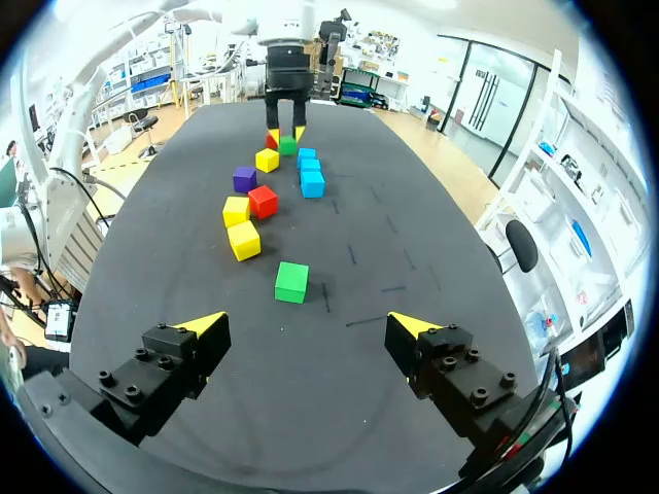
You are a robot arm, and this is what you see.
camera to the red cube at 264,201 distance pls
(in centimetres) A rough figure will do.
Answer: Somewhere near 28 cm.
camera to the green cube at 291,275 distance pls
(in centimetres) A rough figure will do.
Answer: Somewhere near 21 cm.
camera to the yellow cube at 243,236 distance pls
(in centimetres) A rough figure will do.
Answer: Somewhere near 23 cm.
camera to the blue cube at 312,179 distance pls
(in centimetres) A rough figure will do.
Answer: Somewhere near 32 cm.
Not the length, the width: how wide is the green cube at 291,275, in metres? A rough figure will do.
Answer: Just about 0.03 m.
